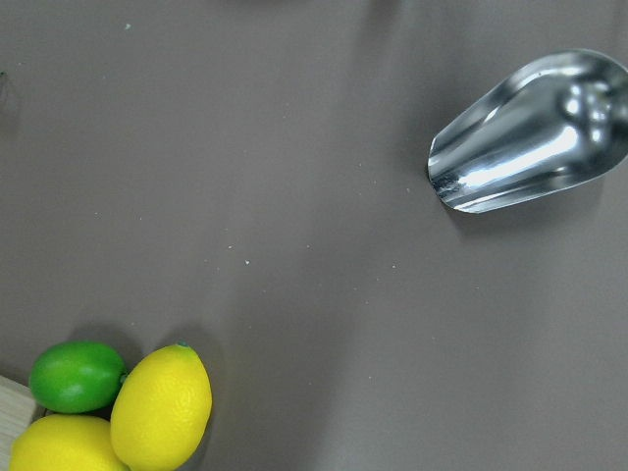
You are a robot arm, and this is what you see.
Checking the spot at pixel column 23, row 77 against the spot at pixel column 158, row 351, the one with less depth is the spot at pixel column 158, row 351.
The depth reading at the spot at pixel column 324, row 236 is 367 millimetres.
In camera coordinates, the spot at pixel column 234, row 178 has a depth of 383 millimetres.
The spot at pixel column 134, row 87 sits 406 millimetres from the camera.
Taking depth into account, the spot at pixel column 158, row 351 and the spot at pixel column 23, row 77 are 294 millimetres apart.
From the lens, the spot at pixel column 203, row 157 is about 389 millimetres away.
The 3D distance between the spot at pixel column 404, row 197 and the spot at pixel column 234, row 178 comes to 143 millimetres.
